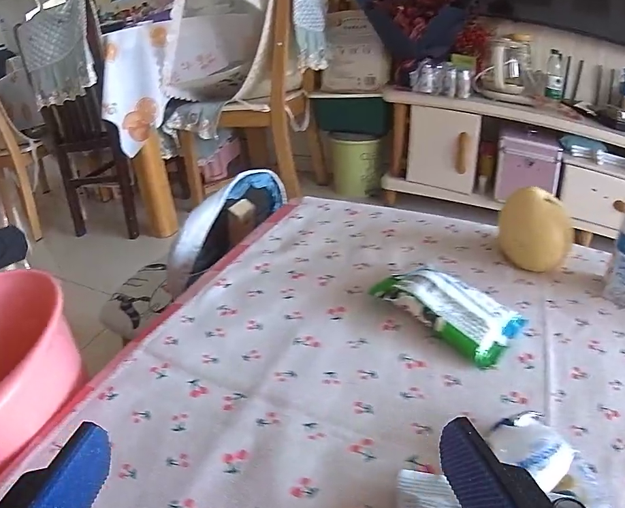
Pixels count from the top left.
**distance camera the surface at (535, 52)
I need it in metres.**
1.288m

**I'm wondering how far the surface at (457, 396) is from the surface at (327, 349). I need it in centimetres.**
9.9cm

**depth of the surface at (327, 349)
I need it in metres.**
0.298m

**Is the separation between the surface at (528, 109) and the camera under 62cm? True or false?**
false

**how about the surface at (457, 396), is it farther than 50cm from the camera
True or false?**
false

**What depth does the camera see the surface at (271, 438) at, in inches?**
9.1in

